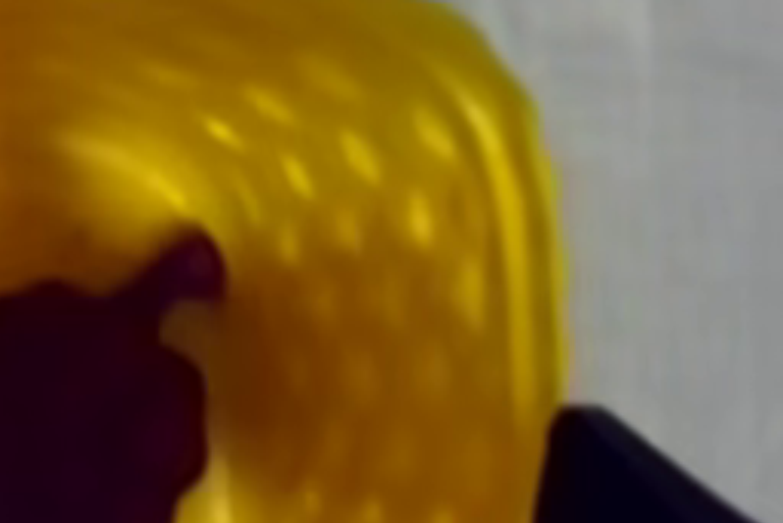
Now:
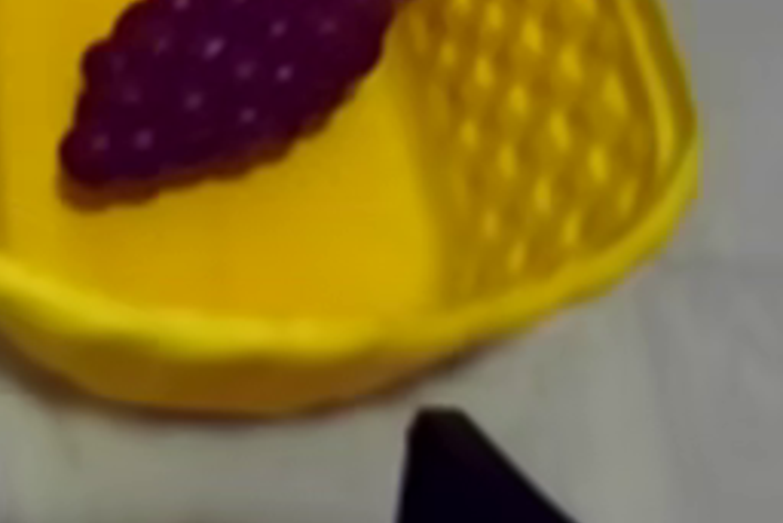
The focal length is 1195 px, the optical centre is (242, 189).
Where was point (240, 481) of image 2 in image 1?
out of view
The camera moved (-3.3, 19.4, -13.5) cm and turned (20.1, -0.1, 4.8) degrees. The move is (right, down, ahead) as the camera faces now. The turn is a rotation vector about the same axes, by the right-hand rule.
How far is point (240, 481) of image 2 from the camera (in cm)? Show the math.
Same point in image 1: out of view, so can't triangulate
Estimated depth ≈ 30.8 cm
